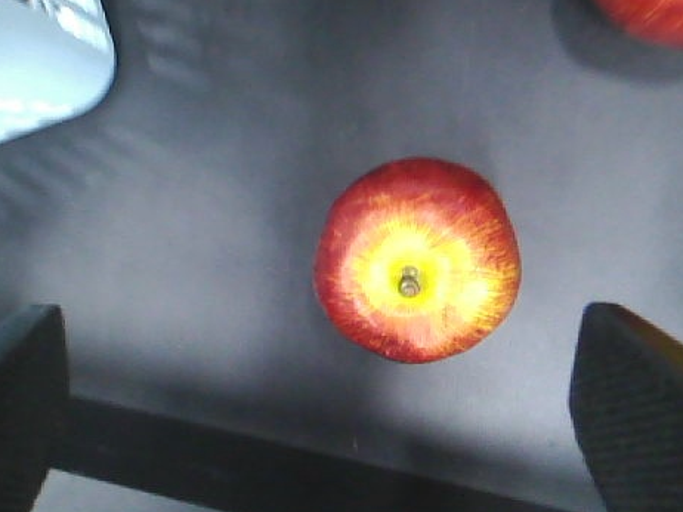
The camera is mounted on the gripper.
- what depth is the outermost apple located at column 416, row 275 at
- 0.241 m
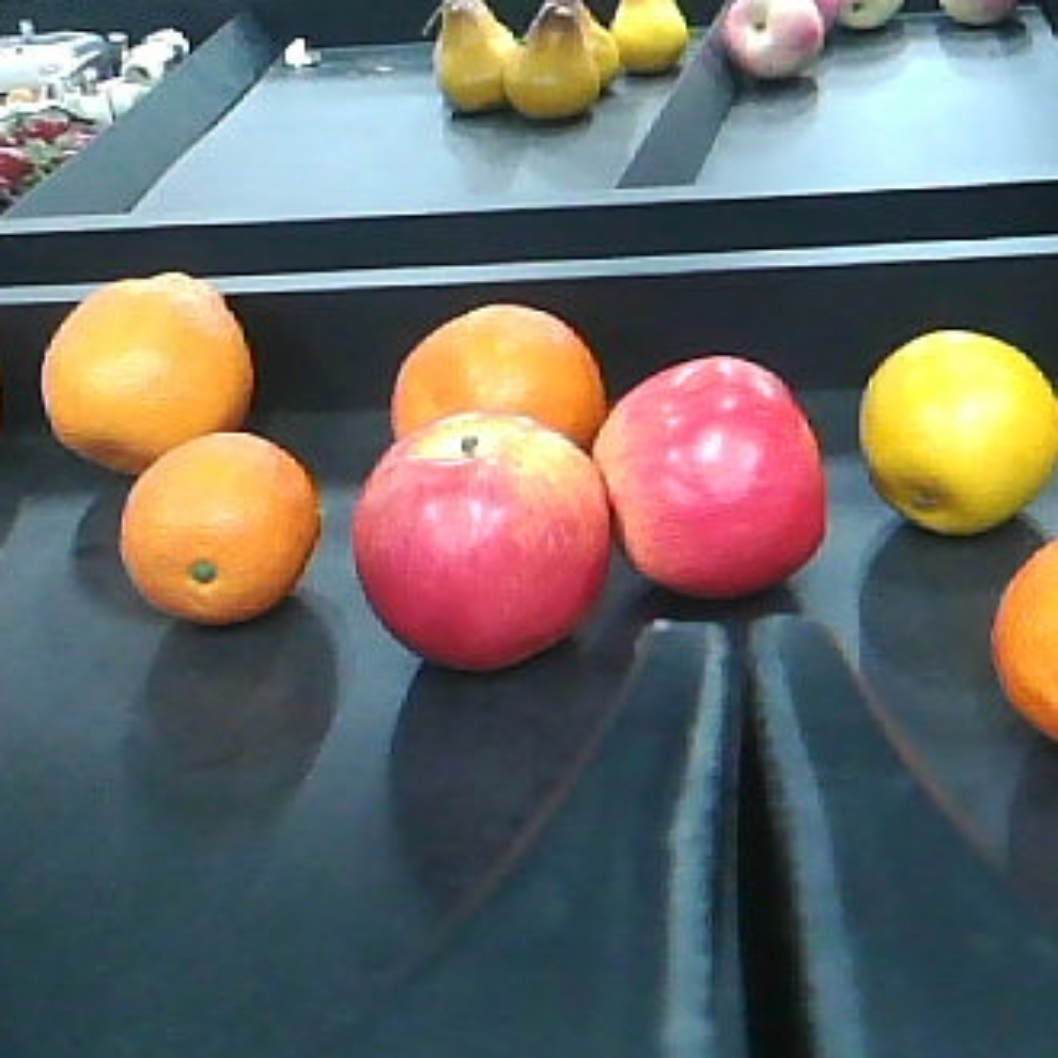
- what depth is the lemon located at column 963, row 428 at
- 0.638 m
